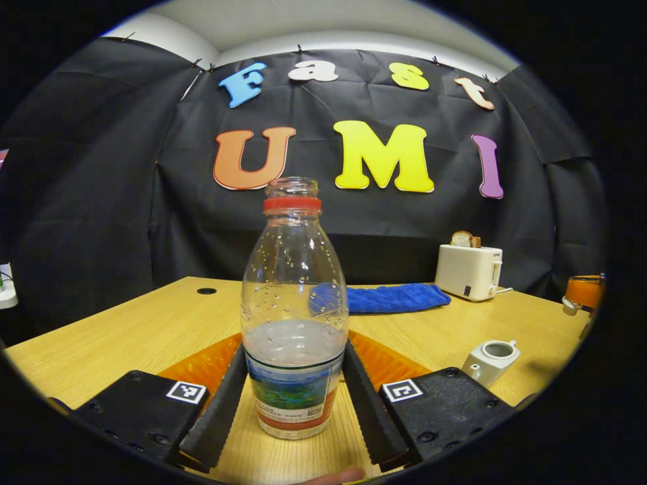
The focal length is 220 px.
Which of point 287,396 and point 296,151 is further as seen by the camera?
point 296,151

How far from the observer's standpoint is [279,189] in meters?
0.10

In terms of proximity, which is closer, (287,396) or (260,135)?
(287,396)

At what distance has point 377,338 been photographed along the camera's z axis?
0.949 feet

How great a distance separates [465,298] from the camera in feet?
1.55

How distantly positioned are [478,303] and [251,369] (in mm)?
552

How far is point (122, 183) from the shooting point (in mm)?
450

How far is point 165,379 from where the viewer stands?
0.06 m

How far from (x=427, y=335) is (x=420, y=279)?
39.6cm

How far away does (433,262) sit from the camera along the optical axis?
25.55 inches

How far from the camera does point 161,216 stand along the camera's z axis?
588mm

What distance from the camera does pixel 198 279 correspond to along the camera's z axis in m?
0.57

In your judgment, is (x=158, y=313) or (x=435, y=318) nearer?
(x=158, y=313)

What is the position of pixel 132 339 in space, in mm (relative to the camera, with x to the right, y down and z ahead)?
(-264, 157, 182)

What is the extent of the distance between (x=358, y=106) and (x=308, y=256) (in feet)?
2.61

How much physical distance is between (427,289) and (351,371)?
0.45m

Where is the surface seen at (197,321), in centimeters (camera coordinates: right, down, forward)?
(-20.9, 15.3, 29.6)
